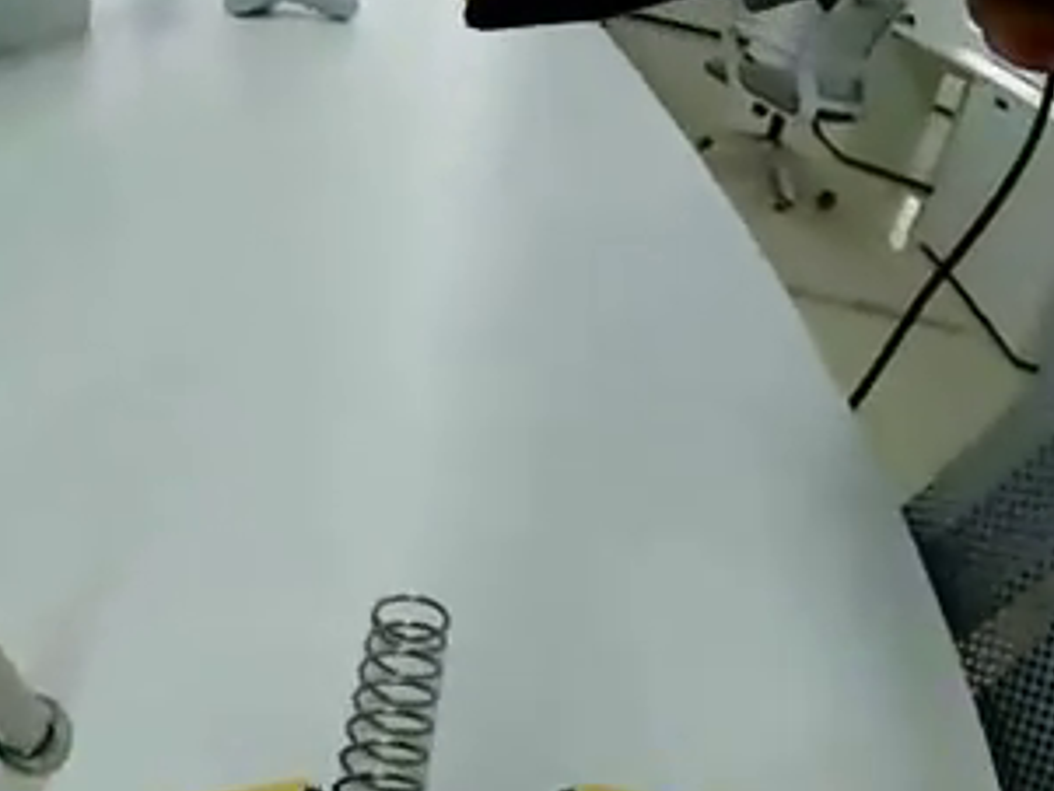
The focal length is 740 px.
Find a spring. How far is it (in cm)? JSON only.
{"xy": [383, 733], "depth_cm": 13.3}
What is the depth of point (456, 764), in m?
0.13
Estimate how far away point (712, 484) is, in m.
0.19
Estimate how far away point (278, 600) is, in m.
0.15
